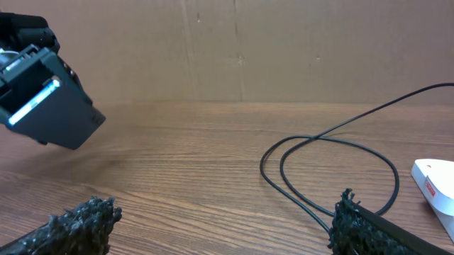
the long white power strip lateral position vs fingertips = right: 25 cm
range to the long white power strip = 27 cm
